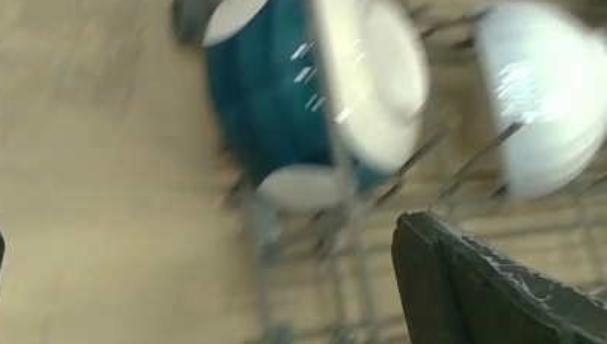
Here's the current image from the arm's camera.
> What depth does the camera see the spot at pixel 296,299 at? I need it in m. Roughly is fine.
0.37 m
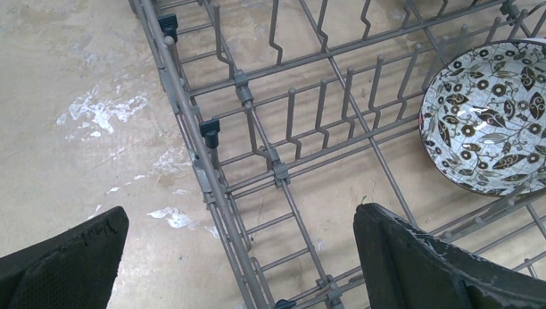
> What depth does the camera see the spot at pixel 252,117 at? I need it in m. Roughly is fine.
0.35 m
